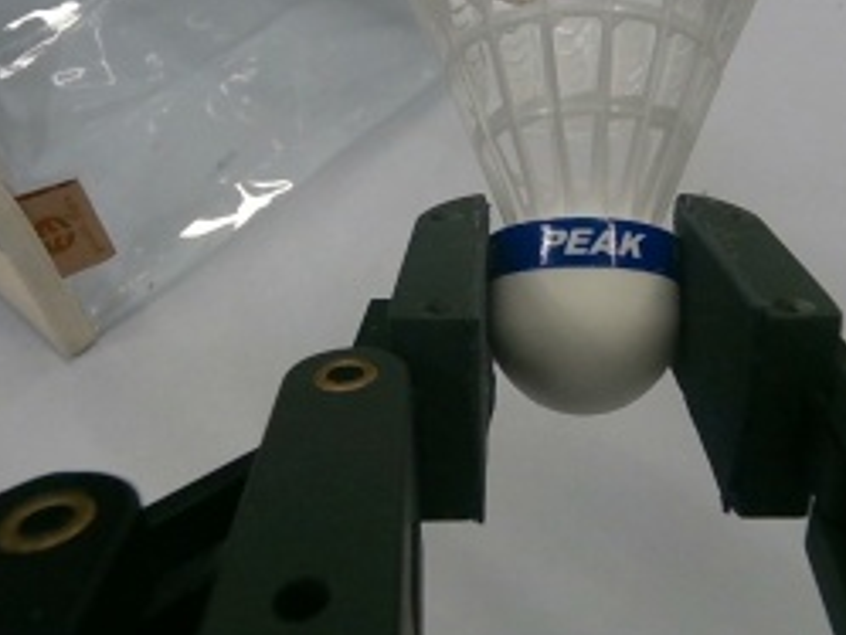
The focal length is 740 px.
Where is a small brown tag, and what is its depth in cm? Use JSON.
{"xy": [56, 208], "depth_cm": 22.1}
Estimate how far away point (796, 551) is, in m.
0.193
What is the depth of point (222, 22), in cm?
36.3
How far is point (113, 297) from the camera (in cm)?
26.0
